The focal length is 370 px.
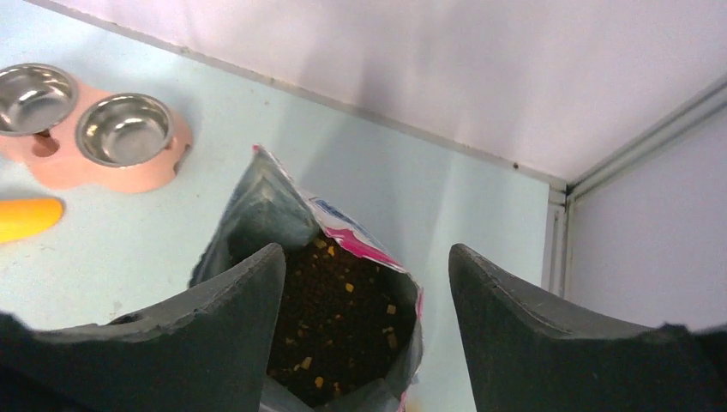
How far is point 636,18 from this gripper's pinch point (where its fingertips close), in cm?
49.8

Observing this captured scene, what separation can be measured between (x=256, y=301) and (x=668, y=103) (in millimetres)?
640

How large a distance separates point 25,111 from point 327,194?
0.491 m

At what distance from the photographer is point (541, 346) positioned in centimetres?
6.9

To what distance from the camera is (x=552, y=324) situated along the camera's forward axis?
0.228 feet

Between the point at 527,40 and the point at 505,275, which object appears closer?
the point at 505,275

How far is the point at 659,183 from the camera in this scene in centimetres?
53.2

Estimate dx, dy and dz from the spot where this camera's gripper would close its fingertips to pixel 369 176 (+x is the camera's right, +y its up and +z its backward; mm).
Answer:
(5, 70, -495)

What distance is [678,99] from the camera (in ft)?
1.666

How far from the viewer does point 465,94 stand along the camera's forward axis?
60.9cm

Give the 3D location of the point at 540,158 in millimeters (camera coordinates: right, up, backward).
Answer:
(325, 90, -687)

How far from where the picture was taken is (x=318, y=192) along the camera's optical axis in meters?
0.617

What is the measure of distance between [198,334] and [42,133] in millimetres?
646

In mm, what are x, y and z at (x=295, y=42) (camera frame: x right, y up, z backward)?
(-119, 273, -613)

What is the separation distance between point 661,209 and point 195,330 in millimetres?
632

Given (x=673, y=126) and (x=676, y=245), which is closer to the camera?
(x=676, y=245)

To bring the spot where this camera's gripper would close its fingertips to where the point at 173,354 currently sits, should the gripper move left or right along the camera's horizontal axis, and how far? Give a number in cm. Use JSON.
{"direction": "left", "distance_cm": 3.4}

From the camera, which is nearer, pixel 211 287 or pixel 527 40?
pixel 211 287

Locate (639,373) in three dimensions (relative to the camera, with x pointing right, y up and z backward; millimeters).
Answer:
(36, -22, -49)

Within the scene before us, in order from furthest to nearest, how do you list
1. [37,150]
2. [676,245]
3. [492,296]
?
[37,150] → [676,245] → [492,296]

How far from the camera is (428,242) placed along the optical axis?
0.612 meters

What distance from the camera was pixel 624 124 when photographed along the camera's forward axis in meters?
0.570

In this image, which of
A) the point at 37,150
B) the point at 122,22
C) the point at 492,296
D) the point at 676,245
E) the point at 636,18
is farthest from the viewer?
the point at 122,22

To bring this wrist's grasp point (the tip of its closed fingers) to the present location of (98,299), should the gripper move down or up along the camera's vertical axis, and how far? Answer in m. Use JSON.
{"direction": "down", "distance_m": 0.108}

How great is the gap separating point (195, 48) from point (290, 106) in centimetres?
21.2

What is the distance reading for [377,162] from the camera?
2.164ft

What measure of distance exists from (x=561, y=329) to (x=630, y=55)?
559mm
